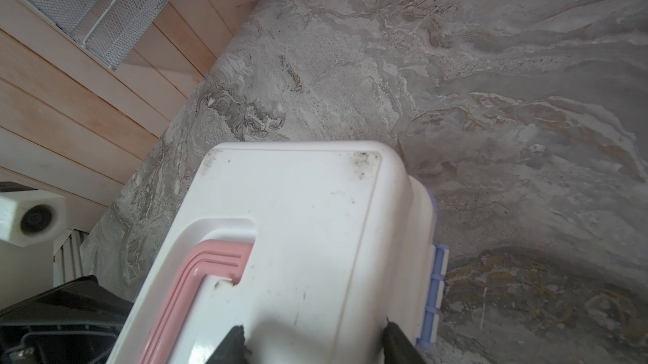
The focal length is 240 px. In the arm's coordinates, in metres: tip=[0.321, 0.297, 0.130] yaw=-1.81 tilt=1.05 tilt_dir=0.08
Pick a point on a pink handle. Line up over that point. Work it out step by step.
Pink handle: pixel (215, 257)
Spot straight below the gripper: (305, 339)
Gap right in the picture ≈ -0.051 m
Gap up in the picture ≈ 0.037 m
Picture right, in the arm's axes = (cos(yaw), sin(yaw)) = (cos(-1.81), sin(-1.81)) = (-0.237, -0.972)
Picture up, in the arm's axes = (-sin(yaw), cos(yaw)) = (0.972, -0.237)
Move = gap right × picture right + gap up × picture up = -0.051 × (-0.237, -0.972) + 0.037 × (0.972, -0.237) = (0.048, 0.041) m
Target = tip + move = (0.321, 0.297) + (0.048, 0.041) = (0.369, 0.338) m
Distance to move = √(0.048² + 0.041²) = 0.063 m
Lined up before moving (within 0.02 m)? 0.063 ≥ 0.02, so no
